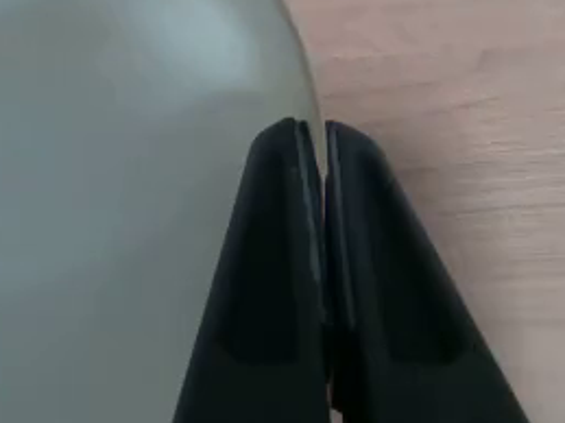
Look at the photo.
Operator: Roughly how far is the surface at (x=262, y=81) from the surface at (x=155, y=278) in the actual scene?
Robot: Approximately 4.4 centimetres.
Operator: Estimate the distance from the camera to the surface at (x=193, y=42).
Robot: It's 14.0 centimetres away.
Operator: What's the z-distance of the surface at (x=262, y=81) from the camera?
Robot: I'd estimate 13.5 centimetres.
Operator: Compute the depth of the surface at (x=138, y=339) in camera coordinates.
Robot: Its depth is about 14.3 centimetres.
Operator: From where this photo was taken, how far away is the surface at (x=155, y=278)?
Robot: 14.3 centimetres.
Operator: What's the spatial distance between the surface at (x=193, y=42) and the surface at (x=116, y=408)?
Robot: Roughly 7.4 centimetres.
